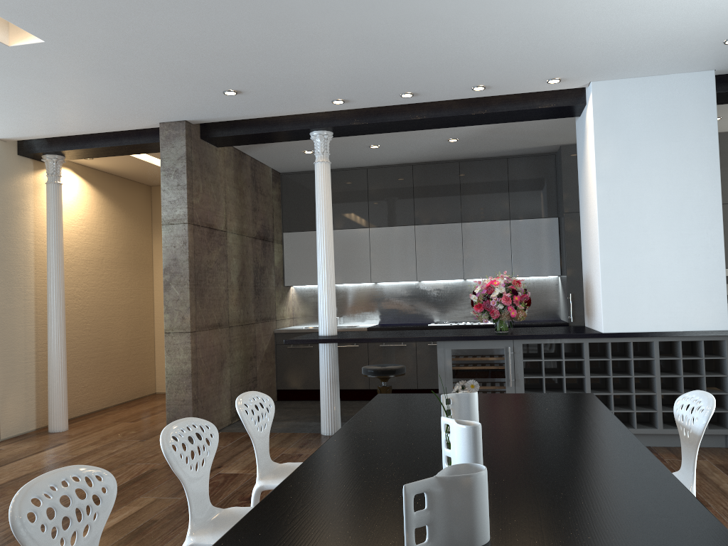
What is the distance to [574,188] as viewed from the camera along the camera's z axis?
7.35 meters

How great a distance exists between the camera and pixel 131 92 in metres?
5.06

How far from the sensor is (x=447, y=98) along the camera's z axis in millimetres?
5493

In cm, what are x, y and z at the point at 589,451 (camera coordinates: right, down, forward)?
(79, 63, 222)

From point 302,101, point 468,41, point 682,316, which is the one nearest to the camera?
point 468,41

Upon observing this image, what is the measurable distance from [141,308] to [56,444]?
3.05m

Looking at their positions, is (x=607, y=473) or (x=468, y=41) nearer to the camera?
(x=607, y=473)

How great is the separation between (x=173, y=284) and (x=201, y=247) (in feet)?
1.56

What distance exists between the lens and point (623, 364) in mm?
5397

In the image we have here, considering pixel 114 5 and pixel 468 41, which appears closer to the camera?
pixel 114 5

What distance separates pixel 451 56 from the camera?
4516mm

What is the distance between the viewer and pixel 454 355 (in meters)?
5.39

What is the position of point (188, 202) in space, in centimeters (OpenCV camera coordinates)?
(-163, -66, 587)

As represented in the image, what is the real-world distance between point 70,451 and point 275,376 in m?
2.79

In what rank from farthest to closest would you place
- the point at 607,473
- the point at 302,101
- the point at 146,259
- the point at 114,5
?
the point at 146,259 → the point at 302,101 → the point at 114,5 → the point at 607,473

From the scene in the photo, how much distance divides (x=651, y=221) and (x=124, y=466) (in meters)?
4.67

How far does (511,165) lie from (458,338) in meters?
3.37

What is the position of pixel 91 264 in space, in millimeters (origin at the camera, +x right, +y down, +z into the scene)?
(-3333, -109, 7707)

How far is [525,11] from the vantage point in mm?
3828

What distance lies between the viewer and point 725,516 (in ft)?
11.6

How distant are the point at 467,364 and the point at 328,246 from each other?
173 centimetres

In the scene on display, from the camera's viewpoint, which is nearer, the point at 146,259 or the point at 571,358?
the point at 571,358

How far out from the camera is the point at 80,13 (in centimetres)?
366
